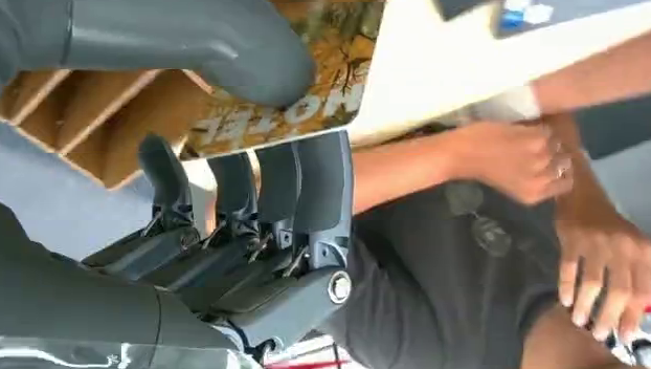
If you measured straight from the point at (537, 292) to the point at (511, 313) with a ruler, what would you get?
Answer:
4.8 centimeters
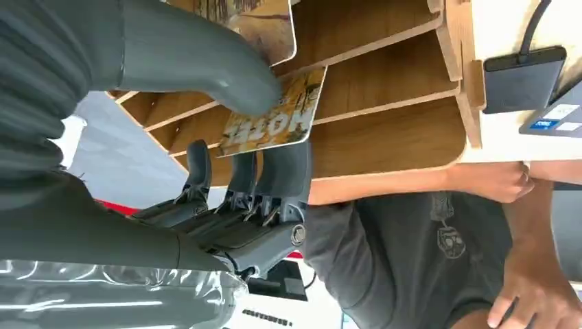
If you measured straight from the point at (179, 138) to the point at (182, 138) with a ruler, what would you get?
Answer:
0.4 centimeters
